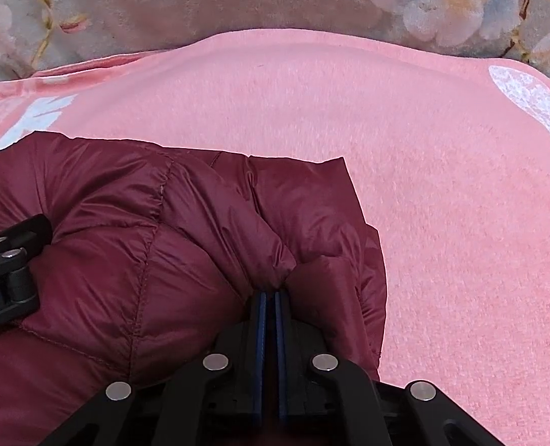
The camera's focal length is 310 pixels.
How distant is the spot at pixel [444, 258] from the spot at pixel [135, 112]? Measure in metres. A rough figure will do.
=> 0.25m
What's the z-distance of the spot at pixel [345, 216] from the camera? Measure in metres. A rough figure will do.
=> 0.13m
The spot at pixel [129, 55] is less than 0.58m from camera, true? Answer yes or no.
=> yes
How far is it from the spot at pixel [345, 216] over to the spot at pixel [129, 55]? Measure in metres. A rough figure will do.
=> 0.35m
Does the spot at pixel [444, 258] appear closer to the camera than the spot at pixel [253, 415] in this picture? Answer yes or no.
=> no
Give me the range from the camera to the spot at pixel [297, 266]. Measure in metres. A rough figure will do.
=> 0.12m
